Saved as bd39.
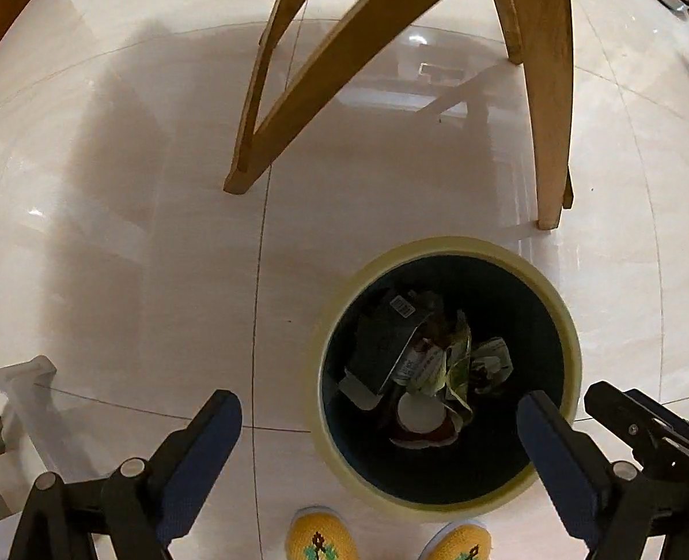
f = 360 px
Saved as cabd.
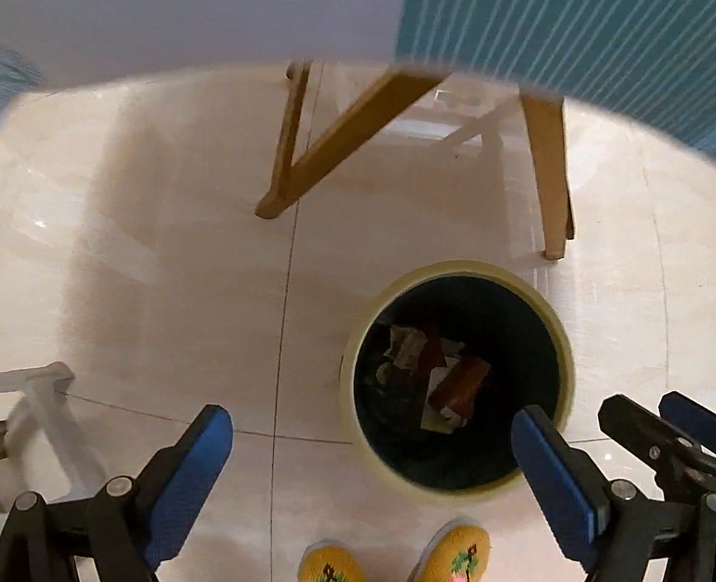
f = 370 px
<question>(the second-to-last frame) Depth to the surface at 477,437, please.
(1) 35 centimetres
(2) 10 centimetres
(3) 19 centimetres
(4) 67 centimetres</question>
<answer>1</answer>
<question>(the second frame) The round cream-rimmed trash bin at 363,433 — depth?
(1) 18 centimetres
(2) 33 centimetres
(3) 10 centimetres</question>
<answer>2</answer>
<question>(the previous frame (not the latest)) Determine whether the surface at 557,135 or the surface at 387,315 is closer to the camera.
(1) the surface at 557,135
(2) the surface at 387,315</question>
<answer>1</answer>
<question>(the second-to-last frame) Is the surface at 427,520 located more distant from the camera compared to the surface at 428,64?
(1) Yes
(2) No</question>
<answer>2</answer>
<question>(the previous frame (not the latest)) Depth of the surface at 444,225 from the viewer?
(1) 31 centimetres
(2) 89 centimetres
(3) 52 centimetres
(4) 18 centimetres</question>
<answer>3</answer>
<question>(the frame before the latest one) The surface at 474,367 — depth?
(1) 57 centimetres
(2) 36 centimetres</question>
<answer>2</answer>
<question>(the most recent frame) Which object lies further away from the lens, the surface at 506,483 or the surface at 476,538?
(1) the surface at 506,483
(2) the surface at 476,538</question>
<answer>2</answer>
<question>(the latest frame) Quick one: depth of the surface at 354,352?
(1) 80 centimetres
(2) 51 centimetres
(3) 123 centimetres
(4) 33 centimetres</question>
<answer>4</answer>
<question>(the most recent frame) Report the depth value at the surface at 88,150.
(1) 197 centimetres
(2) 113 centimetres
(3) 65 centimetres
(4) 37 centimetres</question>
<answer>3</answer>
